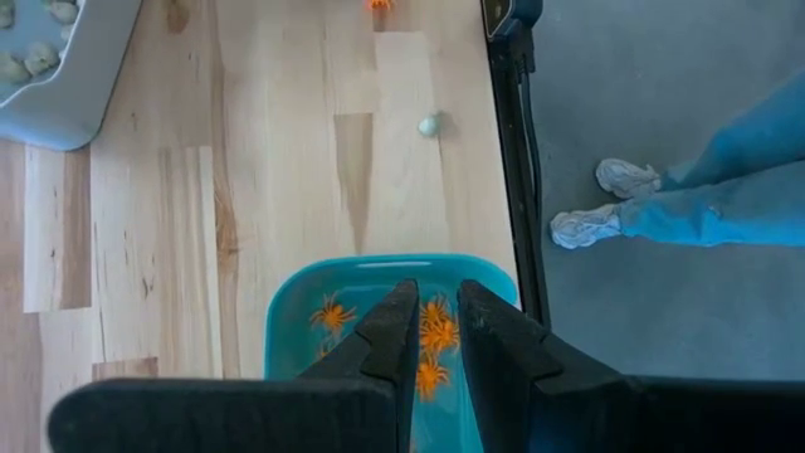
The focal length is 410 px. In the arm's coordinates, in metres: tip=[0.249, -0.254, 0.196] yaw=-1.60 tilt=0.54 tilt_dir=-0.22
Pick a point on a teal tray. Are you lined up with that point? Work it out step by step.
Teal tray: at (292, 330)
Spot straight below the gripper: (389, 302)
Gap right in the picture ≈ -0.066 m
Gap up in the picture ≈ -0.018 m
Picture right, in the arm's axes = (cos(yaw), sin(yaw)) = (cos(-1.60), sin(-1.60)) = (-0.029, -1.000)
Picture up, in the arm's axes = (-sin(yaw), cos(yaw)) = (1.000, -0.029)
Move = gap right · picture right + gap up · picture up = -0.066 · (-0.029, -1.000) + (-0.018) · (1.000, -0.029) = (-0.016, 0.067) m
Goal = tip + move = (0.249, -0.254) + (-0.016, 0.067) = (0.233, -0.187) m
Length of the move = √((-0.016)² + 0.067²) = 0.069 m
Lined up (within 0.02 m)? 0.069 ≥ 0.02, so no
